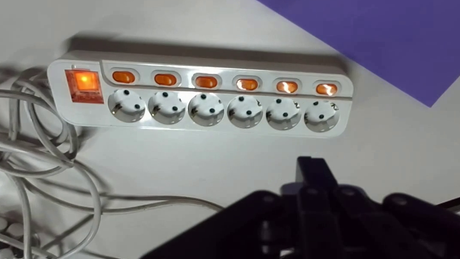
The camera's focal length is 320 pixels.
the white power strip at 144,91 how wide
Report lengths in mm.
About 78 millimeters.
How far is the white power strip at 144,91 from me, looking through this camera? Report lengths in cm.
About 32.9 centimeters.
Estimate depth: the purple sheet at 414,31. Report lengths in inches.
About 13.3 inches.
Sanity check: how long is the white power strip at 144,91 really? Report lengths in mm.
About 311 millimeters.
